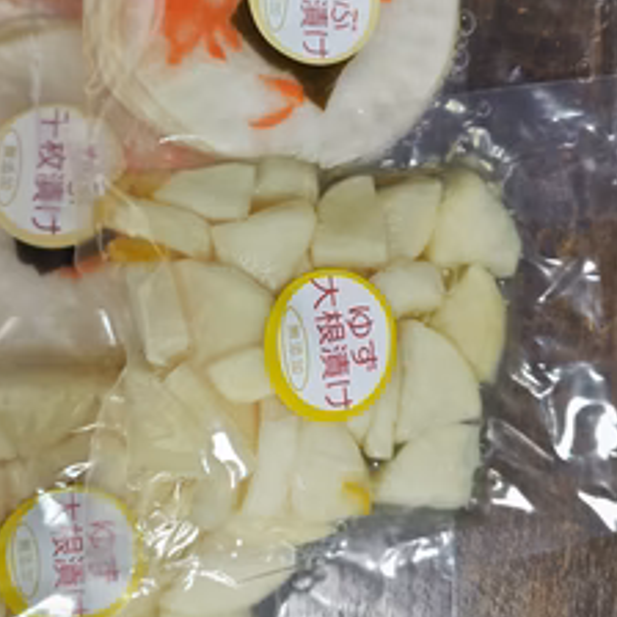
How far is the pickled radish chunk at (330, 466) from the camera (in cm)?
24.5
